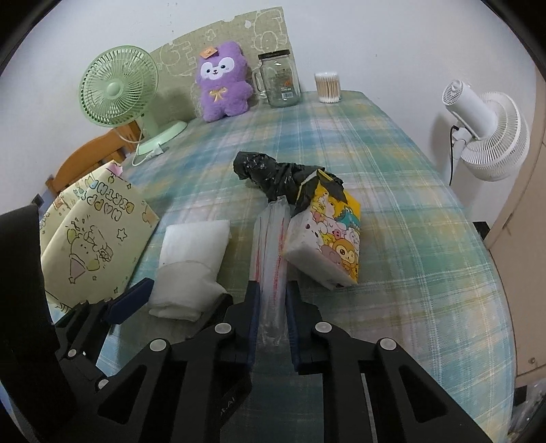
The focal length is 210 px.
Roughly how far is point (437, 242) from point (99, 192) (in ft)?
0.997

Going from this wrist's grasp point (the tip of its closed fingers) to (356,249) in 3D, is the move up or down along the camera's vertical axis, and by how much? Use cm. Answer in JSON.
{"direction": "up", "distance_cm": 2.6}

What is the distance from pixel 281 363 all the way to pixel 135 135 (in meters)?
0.787

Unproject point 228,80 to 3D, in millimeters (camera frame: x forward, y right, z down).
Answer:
(394, -102, -366)

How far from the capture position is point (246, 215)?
206 millimetres

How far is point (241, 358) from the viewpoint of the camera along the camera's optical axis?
67 millimetres

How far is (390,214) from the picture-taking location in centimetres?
16.5

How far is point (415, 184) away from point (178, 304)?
0.246 m

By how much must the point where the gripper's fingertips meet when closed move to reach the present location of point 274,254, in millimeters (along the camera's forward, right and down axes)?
(3, 1, -24)

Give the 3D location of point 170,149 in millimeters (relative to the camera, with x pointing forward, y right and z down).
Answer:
(415, -232, -197)

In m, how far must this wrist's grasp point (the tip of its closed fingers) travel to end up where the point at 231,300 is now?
0.033

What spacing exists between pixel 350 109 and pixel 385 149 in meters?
0.176

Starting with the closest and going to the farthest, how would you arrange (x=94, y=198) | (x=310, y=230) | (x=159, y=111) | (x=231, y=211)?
(x=310, y=230), (x=94, y=198), (x=231, y=211), (x=159, y=111)

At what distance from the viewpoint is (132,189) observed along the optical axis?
188 mm

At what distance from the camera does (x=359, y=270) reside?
0.141 meters

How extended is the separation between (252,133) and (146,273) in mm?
290

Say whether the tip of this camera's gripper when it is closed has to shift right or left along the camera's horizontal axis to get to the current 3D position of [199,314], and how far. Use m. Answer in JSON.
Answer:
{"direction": "left", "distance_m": 0.051}

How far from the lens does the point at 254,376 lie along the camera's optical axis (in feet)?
0.364

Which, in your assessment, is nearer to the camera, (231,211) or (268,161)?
(268,161)

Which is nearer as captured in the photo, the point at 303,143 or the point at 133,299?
the point at 133,299

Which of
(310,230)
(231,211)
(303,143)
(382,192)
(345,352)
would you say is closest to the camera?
(345,352)

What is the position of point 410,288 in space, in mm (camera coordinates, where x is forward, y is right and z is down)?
(122, 98, 38)

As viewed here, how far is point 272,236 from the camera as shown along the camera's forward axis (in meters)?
0.140

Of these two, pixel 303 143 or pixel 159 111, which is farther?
pixel 159 111

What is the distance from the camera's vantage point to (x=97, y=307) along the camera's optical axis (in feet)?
0.351

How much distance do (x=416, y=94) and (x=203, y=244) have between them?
689 mm

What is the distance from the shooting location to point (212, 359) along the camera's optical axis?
61mm
